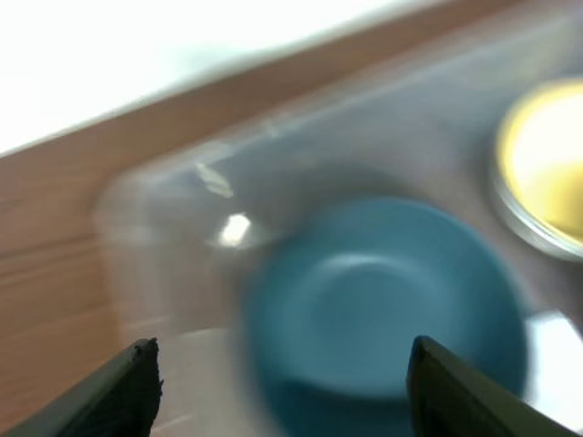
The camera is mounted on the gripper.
1. Is the container wall near <163, 199> in front of the spot at <346, 370>, as seen from the camera? Yes or no?
No.
2. Is the blue bowl near <381, 298> in front of the spot at <260, 109>, as seen from the camera? Yes or no?
Yes.
3. Is the spot at <440, 338> in front of the spot at <453, 174>, as seen from the camera? Yes or no?
Yes.
4. Is the spot at <542, 231> in front of the spot at <69, 240>, as seen from the camera? Yes or no?
Yes.
5. the camera and the yellow bowl near <581, 164> more than 600 millimeters apart? Yes or no?
No.
6. Judging from the image, how far is the yellow bowl near <581, 164> from the blue bowl near <381, 298>? Reply in plain English.
A straight line from the yellow bowl near <581, 164> to the blue bowl near <381, 298> would be 188 millimeters long.
7. Distance between the spot at <346, 370> and the spot at <453, 174> please
Reply in plain English.
A straight line from the spot at <346, 370> to the spot at <453, 174> would be 200 millimeters long.
8. How much distance separates the camera from the spot at <434, 228>? Reply in plain English.
The camera is separated from the spot at <434, 228> by 330 millimeters.
